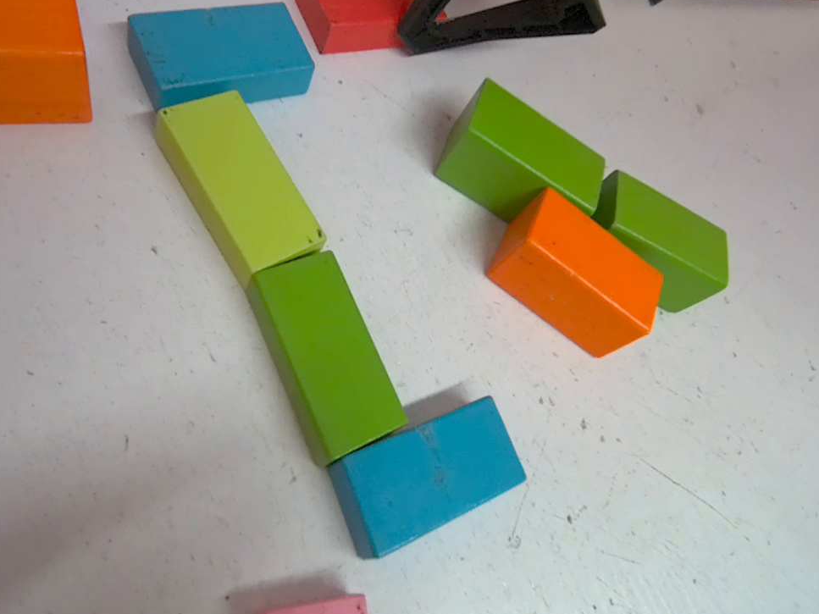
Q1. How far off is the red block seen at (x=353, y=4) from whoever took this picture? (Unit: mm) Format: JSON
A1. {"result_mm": 232}

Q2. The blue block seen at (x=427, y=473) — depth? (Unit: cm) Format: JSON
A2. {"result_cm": 17.6}

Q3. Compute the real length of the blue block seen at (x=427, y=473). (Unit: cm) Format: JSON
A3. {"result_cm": 6.0}

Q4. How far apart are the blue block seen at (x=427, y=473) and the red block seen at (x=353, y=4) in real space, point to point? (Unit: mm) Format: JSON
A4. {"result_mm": 177}

